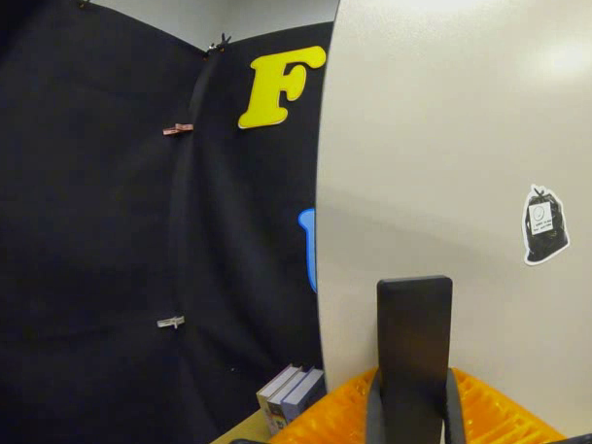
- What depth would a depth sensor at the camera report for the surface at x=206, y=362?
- 95.2cm.
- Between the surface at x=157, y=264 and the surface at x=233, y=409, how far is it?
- 59.7cm.
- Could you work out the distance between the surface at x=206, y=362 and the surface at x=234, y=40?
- 134.1cm.
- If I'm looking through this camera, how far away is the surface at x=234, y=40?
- 109.6cm.
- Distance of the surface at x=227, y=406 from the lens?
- 92.7cm.
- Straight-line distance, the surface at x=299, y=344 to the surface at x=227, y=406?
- 43.0cm.
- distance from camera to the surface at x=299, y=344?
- 86.3cm.
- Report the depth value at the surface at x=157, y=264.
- 93.9cm.
